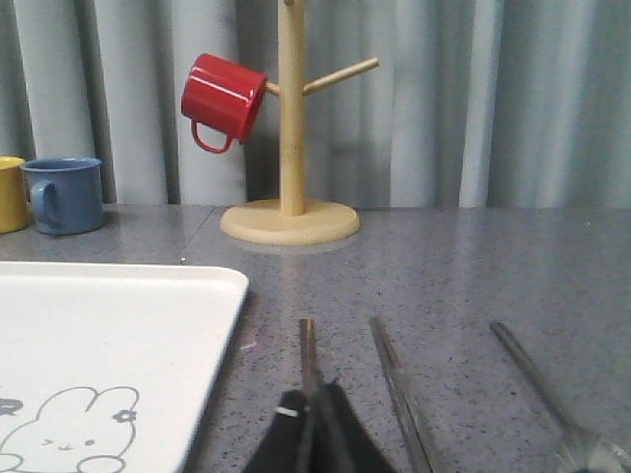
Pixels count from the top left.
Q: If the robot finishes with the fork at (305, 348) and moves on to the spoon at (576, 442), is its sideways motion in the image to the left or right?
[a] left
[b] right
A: [b]
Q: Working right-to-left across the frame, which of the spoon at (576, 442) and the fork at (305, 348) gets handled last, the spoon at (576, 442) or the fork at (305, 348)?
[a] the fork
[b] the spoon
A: [a]
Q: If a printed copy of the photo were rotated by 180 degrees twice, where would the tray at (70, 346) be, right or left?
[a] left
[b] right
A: [a]
